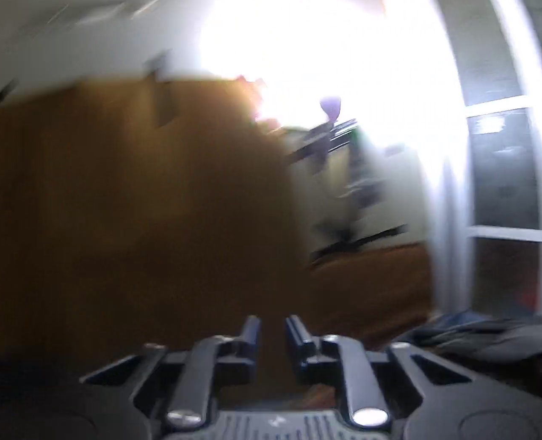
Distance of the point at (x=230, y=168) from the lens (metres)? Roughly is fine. roughly 0.52 metres
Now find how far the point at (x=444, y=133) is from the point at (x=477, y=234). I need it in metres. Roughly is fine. roughly 0.27 metres
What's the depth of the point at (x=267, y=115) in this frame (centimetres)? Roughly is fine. roughly 55 centimetres
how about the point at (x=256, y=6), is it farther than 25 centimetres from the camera yes
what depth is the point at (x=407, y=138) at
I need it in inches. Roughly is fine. roughly 28 inches
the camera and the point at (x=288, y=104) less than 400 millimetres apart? no
